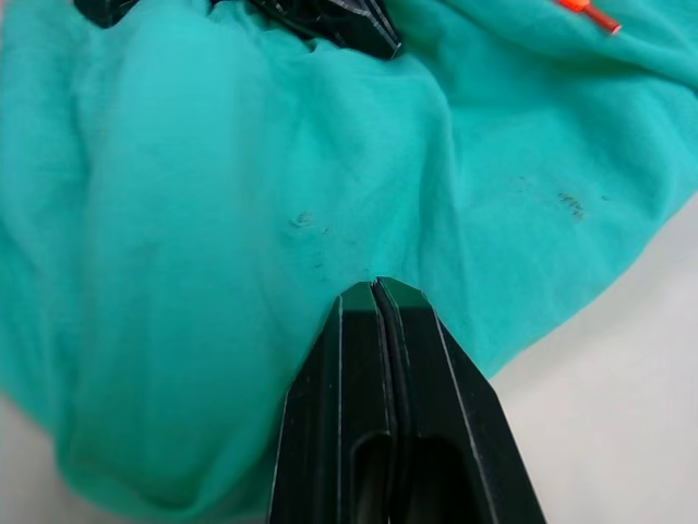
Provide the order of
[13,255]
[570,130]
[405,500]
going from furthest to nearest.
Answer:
[570,130], [13,255], [405,500]

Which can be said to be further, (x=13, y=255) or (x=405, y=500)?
(x=13, y=255)

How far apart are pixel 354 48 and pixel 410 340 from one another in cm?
10.3

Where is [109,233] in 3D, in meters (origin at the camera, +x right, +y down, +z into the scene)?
(-0.043, -0.004, 0.076)

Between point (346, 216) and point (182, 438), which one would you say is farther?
point (346, 216)

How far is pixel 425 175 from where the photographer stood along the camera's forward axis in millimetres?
112

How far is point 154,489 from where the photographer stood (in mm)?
70

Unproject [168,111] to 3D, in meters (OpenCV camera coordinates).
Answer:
(-0.038, -0.030, 0.089)

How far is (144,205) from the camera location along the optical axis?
78 mm

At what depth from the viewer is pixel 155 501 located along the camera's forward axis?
2.77 inches

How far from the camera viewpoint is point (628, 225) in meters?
0.108

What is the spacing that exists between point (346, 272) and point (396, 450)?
4.6 centimetres

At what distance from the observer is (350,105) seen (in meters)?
0.115

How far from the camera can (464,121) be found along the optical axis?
124mm

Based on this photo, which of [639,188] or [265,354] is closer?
[265,354]

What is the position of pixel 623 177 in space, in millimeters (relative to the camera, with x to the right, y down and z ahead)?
(72, -21, 112)

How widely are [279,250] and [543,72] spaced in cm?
9.3

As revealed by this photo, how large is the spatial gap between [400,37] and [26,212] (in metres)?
0.113

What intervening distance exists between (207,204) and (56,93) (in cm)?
6.2

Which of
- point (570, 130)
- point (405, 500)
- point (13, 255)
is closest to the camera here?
point (405, 500)

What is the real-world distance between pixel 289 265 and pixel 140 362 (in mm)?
36

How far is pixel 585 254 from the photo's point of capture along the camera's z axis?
10.3cm

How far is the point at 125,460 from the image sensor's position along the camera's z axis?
0.226 ft
